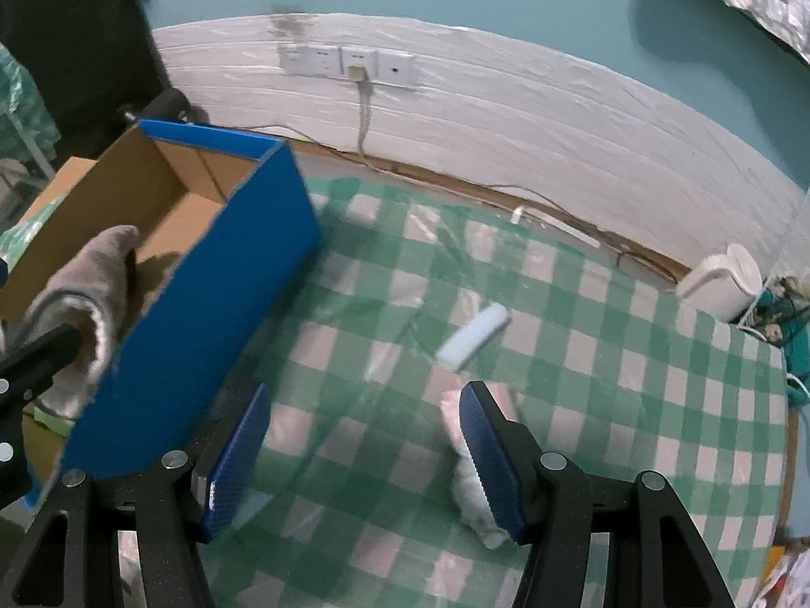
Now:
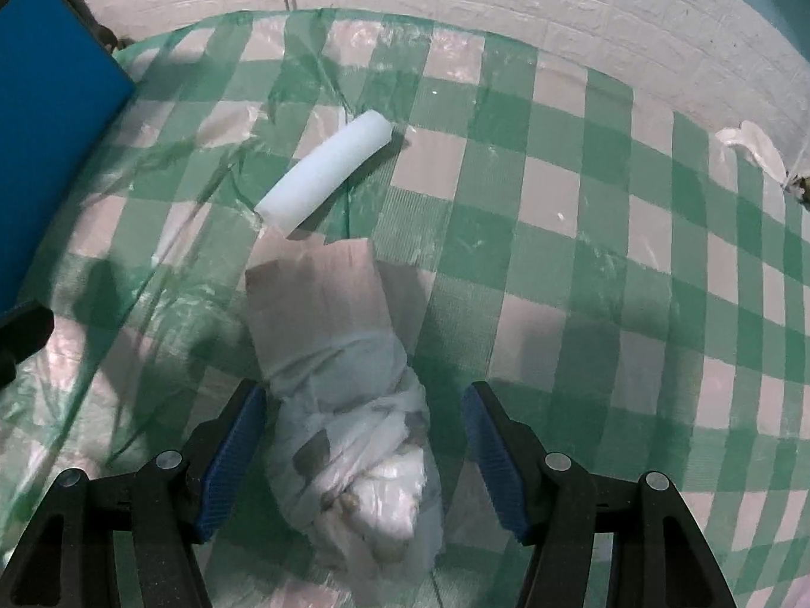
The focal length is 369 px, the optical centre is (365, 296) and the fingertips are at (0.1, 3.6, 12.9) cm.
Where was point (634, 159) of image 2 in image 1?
[629, 326]
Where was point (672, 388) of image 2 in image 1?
[638, 453]
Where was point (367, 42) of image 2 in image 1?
[489, 242]
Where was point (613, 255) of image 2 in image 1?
[610, 383]
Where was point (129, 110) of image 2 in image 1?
[325, 258]
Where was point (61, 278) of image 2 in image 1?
[287, 378]
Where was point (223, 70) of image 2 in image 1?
[392, 242]
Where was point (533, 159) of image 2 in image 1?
[574, 330]
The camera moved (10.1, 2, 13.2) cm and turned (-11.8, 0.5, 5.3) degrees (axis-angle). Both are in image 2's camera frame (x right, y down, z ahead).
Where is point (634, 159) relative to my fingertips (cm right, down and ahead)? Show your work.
Same point in image 1: (629, 326)
Lens distortion: too large to triangulate
Depth by eye ≈ 14.6 cm
Right of the camera ≈ 14.2 cm
Down from the camera ≈ -7.2 cm
From the fingertips = (right, down, depth) - fingertips = (14.2, -7.2, 14.6) - (0.1, 3.6, 12.9) = (14.1, -10.8, 1.7) cm
Between the fingers? no
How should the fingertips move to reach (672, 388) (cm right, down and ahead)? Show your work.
Same point in image 1: (638, 453)
Lens distortion: too large to triangulate
Depth by eye ≈ 12.3 cm
Right of the camera ≈ 14.3 cm
Down from the camera ≈ 4.3 cm
From the fingertips = (right, down, depth) - fingertips = (14.3, 4.3, 12.3) - (0.1, 3.6, 12.9) = (14.2, 0.7, -0.6) cm
Between the fingers? no
